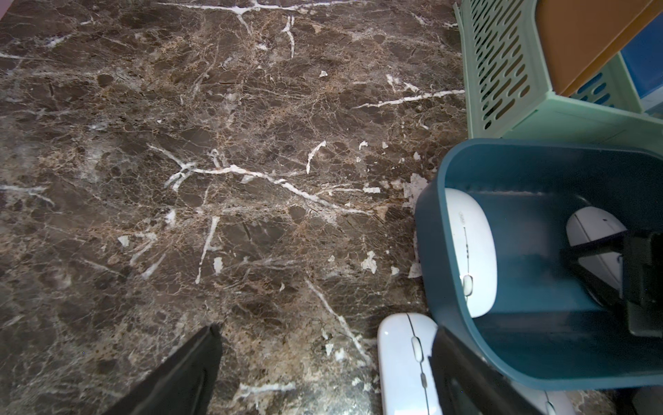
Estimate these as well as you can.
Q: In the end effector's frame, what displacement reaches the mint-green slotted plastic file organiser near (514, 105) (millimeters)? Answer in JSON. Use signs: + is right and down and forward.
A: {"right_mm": 178, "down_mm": -69, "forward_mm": 170}
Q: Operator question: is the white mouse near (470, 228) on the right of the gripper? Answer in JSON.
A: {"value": true}
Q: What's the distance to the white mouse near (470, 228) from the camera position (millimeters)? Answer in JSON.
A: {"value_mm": 197}
